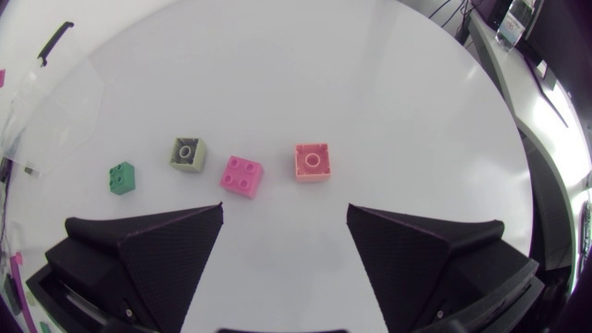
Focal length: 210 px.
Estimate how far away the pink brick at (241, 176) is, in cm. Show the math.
Physical span ≈ 3.1 cm
Edge pixels: (236, 193), (247, 160)
Span in the image = √((247 - 236)² + (193 - 160)²) = 35 px
Distance from the camera = focal length × physical span / span in the image = 210 × 3.1 / 35 = 18.6 cm
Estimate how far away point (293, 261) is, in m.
0.174
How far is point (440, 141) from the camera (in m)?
0.213
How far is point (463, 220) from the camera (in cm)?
17.2
